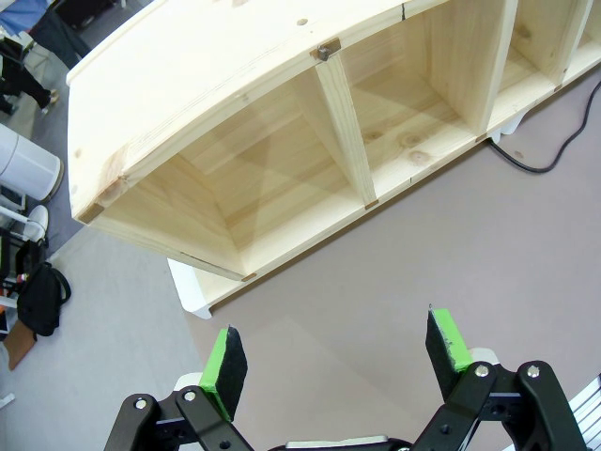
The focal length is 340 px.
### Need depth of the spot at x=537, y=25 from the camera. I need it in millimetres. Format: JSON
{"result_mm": 345}

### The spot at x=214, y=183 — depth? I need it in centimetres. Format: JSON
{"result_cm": 51.3}

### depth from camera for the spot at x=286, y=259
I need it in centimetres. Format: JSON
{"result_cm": 46.2}

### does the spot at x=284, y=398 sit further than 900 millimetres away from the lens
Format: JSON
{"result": false}

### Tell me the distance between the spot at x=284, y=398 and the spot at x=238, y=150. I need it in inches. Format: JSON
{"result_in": 15.0}

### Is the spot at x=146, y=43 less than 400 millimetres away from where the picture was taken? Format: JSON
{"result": true}

